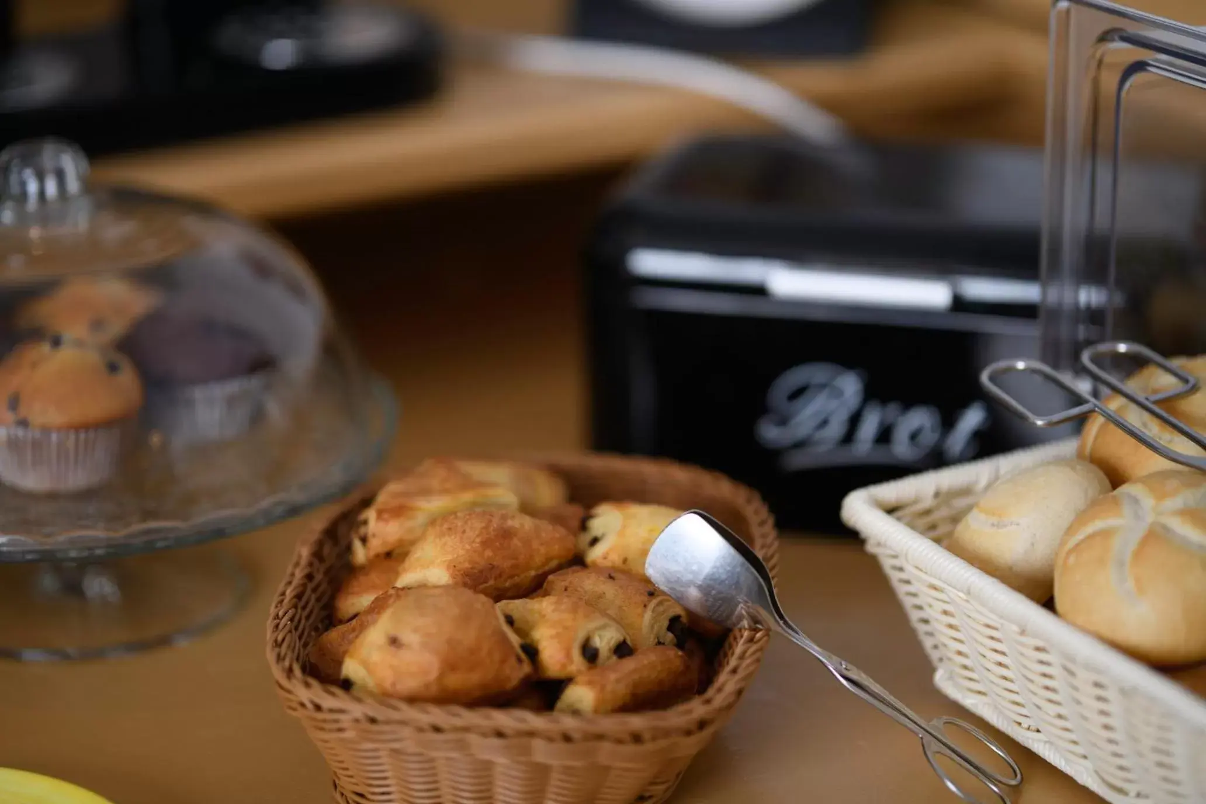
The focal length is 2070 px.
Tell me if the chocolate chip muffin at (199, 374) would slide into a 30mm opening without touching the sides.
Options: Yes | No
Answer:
No
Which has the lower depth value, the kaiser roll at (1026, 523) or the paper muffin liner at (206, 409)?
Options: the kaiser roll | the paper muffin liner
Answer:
the kaiser roll
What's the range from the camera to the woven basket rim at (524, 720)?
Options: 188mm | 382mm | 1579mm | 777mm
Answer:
777mm
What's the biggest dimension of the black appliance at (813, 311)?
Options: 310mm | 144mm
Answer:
310mm
